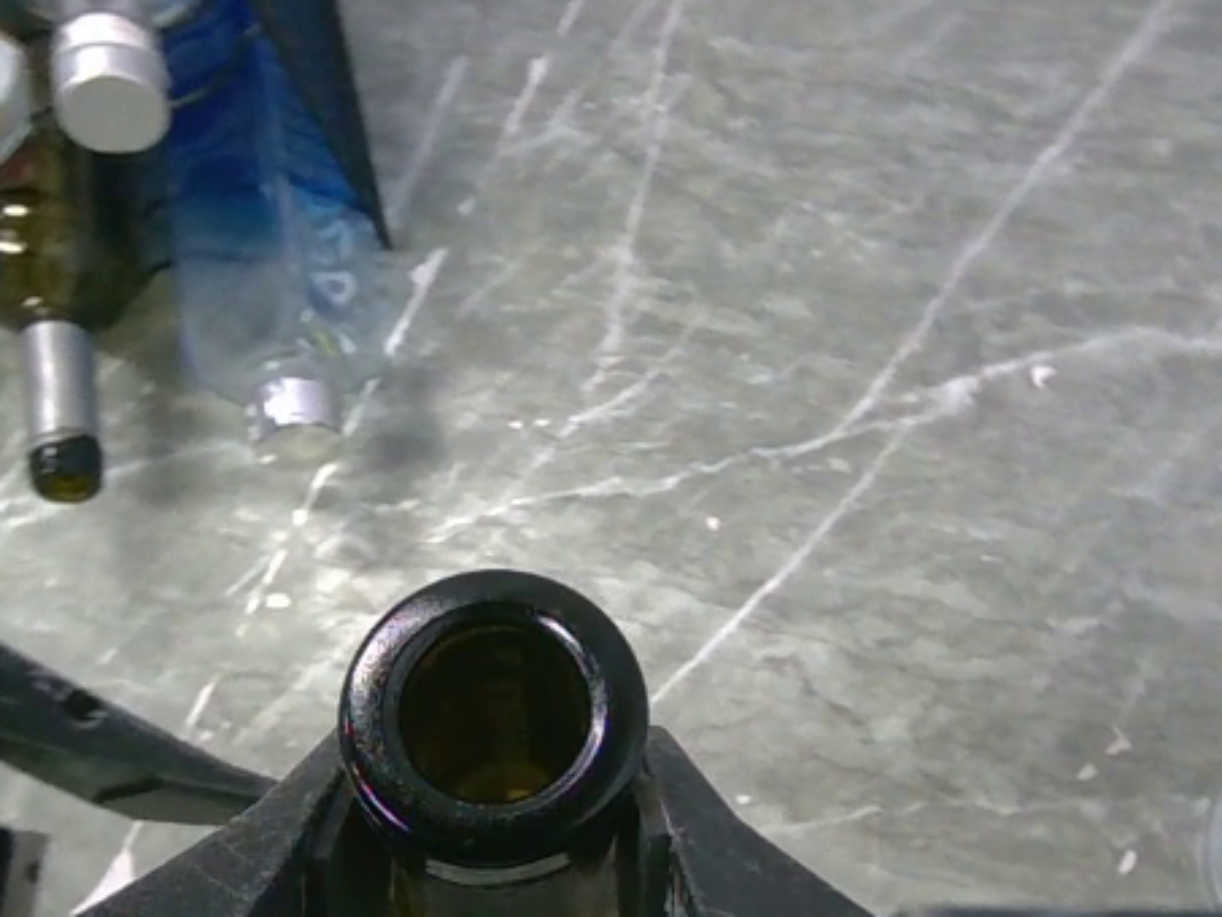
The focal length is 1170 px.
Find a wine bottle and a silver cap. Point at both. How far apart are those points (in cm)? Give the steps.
Wine bottle: at (49, 262), depth ≈ 47.7 cm
Silver cap: at (106, 52), depth ≈ 36.6 cm
Difference across the image ≈ 7.4 cm
Depth difference = 47.7 - 36.6 = 11.1 cm
Distance = sqrt(difference across the image^2 + depth difference^2) = sqrt(7.4^2 + 11.1^2) = 13.3 cm
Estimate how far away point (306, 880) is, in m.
0.098
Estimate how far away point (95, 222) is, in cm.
48.7
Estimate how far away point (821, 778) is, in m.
0.417
